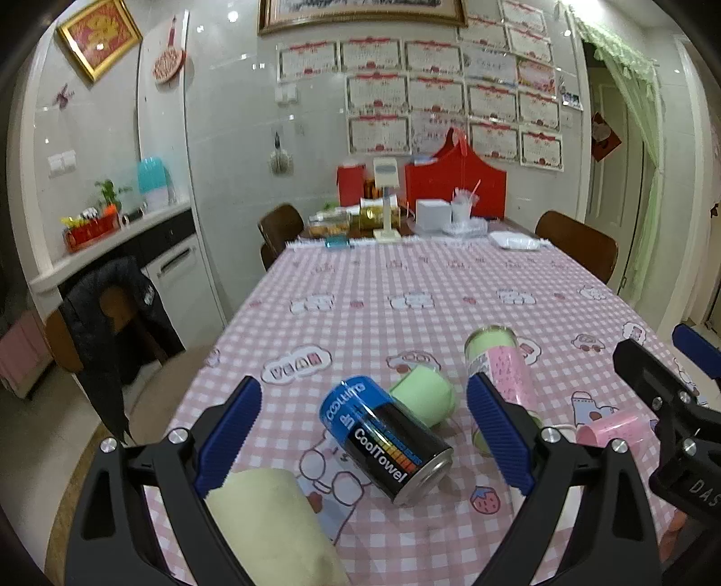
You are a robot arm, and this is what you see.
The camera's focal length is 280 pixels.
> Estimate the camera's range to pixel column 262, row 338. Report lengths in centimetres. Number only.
40.6
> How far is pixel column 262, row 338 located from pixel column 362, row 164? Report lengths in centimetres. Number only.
98.6
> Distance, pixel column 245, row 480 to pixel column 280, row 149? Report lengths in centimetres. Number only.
127.3
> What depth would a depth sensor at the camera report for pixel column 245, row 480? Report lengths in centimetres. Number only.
14.6
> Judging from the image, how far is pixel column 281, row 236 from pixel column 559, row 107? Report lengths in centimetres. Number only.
147.6
